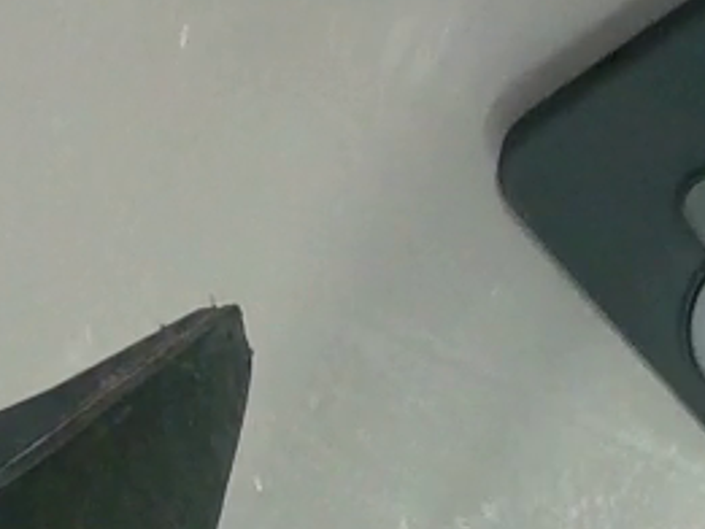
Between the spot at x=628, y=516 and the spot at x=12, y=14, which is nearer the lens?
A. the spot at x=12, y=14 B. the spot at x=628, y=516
A.
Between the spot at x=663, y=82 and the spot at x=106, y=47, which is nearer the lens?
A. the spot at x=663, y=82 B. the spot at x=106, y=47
A.
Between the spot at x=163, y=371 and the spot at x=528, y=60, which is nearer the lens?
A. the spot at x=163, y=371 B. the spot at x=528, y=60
A.
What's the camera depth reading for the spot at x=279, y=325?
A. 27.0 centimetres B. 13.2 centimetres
A.
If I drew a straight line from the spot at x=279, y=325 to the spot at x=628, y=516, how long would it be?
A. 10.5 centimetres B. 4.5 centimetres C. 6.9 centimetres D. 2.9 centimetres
A.
